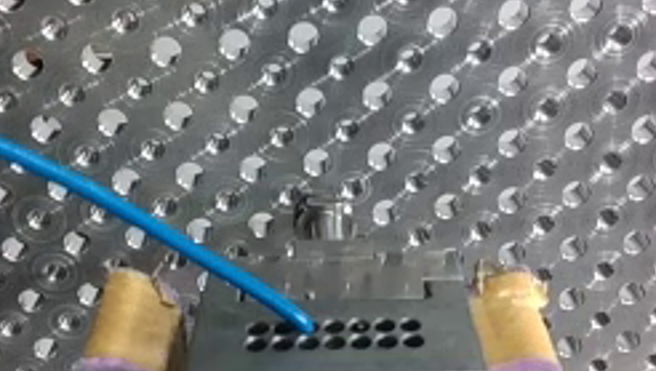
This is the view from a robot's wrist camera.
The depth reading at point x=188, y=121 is 24.0 cm.
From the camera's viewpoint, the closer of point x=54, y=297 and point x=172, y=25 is point x=172, y=25.
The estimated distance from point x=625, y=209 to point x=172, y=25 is 15.2 cm.
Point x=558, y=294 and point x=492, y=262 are 2.7 cm apart.
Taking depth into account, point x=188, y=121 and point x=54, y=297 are 7.9 cm apart.
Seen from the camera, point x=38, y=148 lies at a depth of 24.2 cm.
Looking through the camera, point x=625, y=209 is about 25.9 cm away.
